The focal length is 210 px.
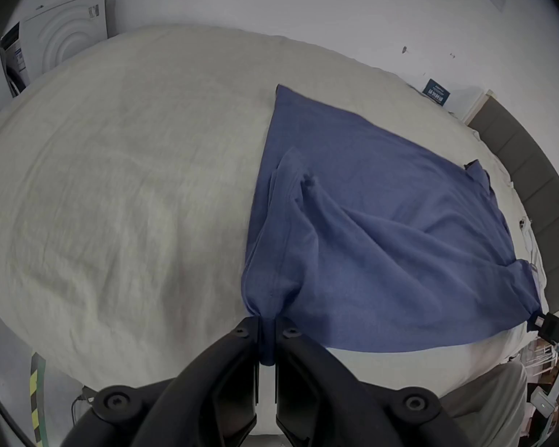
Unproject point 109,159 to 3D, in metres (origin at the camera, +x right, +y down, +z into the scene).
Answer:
(-0.176, -0.069, 0.160)

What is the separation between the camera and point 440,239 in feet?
0.70

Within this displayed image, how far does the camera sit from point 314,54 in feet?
1.78

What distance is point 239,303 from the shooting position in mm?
132

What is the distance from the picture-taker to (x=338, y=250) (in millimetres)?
171

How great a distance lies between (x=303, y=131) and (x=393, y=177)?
134 millimetres

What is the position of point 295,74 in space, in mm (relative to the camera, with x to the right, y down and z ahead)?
(36, -304, 351)

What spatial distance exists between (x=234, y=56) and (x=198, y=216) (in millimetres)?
420

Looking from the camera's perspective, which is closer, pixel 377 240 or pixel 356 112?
pixel 377 240

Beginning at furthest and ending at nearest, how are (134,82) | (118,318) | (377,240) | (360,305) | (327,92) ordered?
(327,92), (134,82), (377,240), (360,305), (118,318)

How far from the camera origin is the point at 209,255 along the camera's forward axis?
0.469 ft

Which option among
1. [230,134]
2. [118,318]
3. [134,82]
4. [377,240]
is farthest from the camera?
[134,82]

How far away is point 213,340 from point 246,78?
37.4 cm

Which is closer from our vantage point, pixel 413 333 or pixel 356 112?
pixel 413 333

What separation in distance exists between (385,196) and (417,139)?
0.26 meters

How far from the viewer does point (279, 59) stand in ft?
1.30

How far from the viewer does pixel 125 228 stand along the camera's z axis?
0.438ft

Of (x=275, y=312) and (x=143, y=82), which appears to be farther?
(x=143, y=82)

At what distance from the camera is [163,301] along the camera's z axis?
0.387 ft

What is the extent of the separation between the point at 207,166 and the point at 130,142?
102 millimetres

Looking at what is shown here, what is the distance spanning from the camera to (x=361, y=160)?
24.7cm

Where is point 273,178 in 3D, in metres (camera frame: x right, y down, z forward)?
(-0.005, -0.042, 0.190)

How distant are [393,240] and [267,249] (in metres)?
0.13
